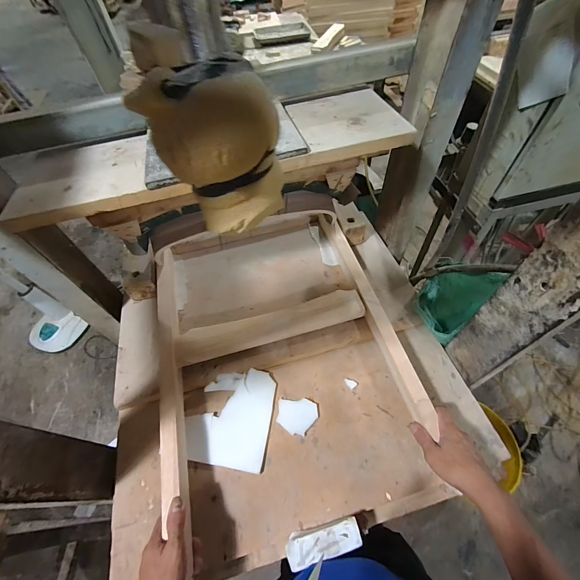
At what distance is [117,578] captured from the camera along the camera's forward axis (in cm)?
47.4

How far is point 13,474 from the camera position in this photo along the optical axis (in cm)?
39.3

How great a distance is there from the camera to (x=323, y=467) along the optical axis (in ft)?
1.818

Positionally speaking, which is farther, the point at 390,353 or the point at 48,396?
the point at 48,396

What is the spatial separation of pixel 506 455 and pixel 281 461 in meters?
0.434

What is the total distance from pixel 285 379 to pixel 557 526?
1.346m

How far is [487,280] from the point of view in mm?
704

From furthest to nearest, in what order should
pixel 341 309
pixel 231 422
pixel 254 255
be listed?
pixel 254 255, pixel 341 309, pixel 231 422

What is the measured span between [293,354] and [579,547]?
1.402 m

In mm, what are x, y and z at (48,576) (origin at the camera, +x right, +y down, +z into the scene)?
(-936, 1112, 1100)

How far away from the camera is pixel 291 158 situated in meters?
0.438

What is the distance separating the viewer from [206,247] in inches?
34.36

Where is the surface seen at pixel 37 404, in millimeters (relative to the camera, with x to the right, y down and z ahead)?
(-1335, 605, 1501)

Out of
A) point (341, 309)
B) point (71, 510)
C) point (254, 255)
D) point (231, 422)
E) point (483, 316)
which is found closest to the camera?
point (483, 316)

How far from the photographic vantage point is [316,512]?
51.5cm

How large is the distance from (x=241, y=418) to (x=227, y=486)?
0.121m

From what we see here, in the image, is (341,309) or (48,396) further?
(48,396)

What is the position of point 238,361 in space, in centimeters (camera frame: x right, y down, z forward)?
(-11.9, 16.8, 66.1)

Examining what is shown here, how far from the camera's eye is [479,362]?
586 millimetres

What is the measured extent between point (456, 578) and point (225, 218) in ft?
5.127

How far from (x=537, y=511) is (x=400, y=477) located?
3.680ft

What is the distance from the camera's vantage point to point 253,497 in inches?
20.92

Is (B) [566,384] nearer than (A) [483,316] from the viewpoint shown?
No
